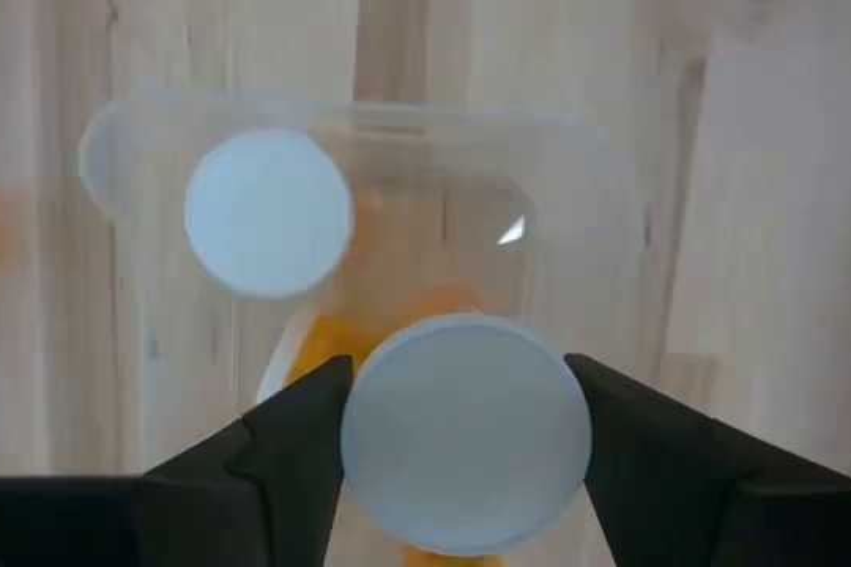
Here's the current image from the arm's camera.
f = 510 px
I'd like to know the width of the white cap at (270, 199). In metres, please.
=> It's about 0.046 metres across.
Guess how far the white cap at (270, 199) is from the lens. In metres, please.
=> 0.137 metres or so.
